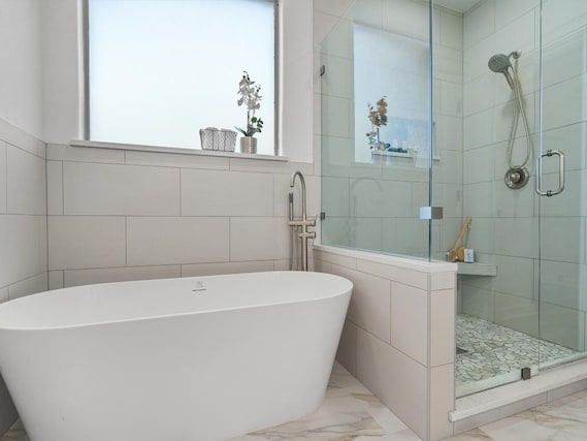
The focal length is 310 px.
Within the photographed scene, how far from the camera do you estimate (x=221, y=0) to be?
2.11 meters

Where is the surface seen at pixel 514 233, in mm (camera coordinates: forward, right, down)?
(2033, 1477, 90)

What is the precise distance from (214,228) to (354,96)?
1.19m

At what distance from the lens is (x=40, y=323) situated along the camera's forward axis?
1.29 meters

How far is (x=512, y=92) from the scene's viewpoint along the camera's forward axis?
6.81ft

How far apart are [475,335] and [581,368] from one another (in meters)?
0.51

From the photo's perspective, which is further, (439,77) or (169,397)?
(439,77)

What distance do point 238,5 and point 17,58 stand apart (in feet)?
4.38

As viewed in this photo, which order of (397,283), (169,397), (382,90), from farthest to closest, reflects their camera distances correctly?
1. (382,90)
2. (397,283)
3. (169,397)

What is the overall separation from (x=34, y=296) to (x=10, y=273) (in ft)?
0.44

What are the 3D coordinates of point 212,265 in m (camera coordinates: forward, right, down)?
(1.95, -0.50, 0.28)

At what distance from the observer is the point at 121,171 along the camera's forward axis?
70.4 inches

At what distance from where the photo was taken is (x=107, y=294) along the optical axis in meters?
1.56

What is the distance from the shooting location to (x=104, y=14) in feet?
6.18

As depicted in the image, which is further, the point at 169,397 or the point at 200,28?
the point at 200,28

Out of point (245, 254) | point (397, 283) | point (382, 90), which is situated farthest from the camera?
point (245, 254)

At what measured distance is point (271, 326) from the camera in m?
1.17

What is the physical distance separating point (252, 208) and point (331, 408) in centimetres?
120

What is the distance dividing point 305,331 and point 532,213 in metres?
1.68

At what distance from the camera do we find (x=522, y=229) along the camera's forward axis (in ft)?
6.51

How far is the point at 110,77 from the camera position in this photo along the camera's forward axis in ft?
6.21

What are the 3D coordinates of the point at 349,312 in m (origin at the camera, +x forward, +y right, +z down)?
(1.70, 0.31, 0.50)

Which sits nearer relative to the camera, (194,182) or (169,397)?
(169,397)
